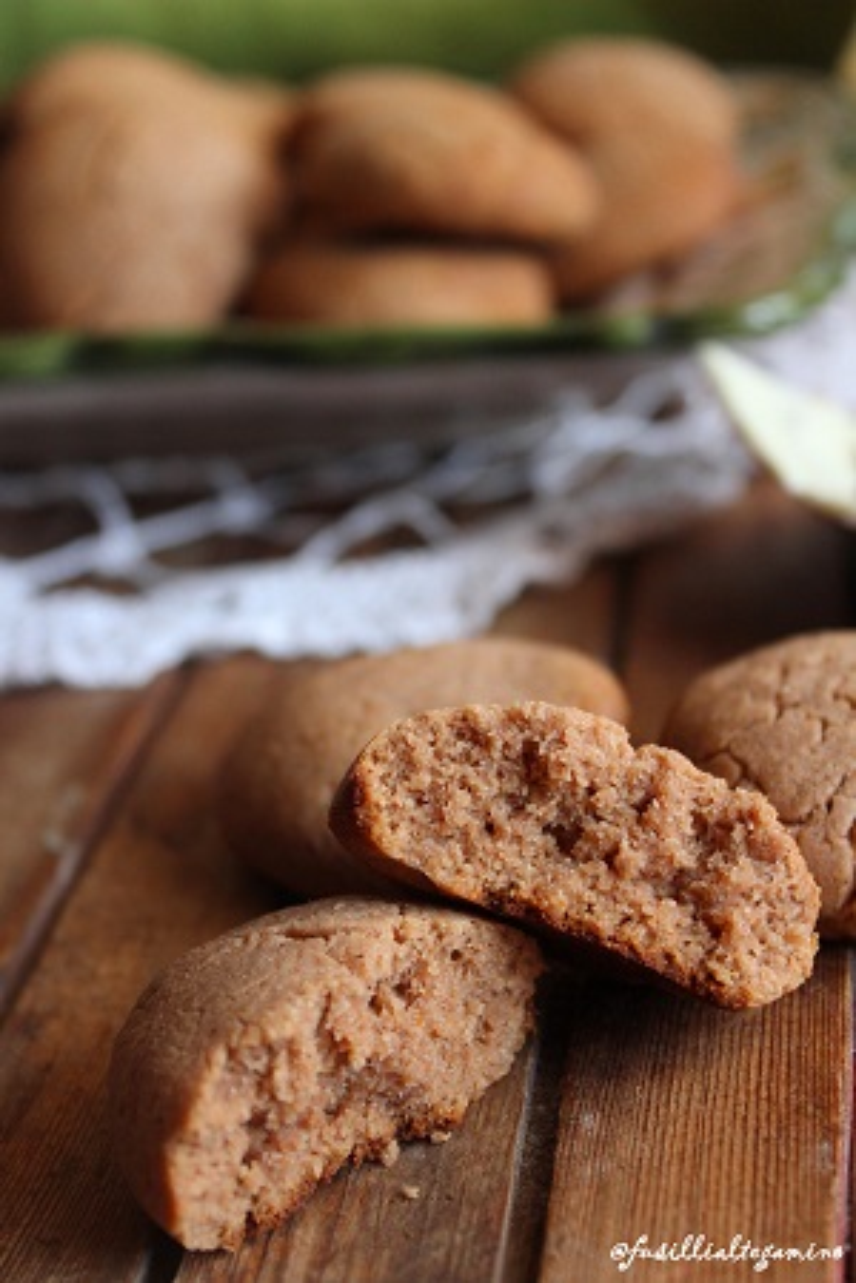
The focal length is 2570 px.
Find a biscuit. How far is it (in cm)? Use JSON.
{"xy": [589, 842], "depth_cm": 33.1}
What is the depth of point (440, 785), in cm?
33.1
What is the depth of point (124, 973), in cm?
37.0
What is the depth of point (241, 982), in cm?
32.0
